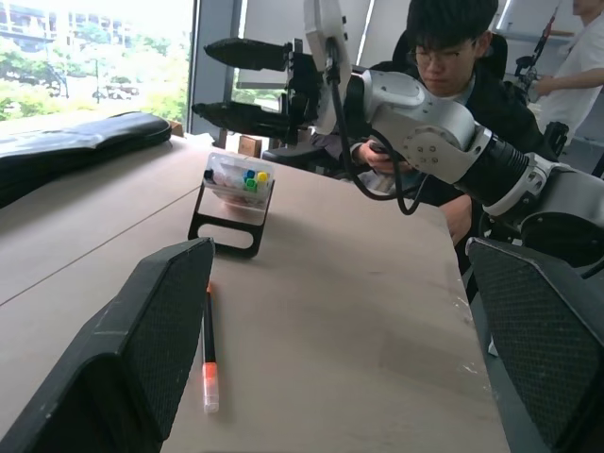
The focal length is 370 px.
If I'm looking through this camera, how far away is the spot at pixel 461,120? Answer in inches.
Maybe 12.3 inches.

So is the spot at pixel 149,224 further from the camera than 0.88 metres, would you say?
no

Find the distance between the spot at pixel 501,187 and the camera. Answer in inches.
Estimated at 12.5 inches.

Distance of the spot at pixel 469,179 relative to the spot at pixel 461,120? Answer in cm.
The distance is about 5.2 centimetres.

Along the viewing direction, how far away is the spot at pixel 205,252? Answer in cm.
The camera is 9.7 centimetres from the spot at pixel 205,252.

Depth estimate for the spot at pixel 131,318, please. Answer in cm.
Estimated at 6.1 centimetres.

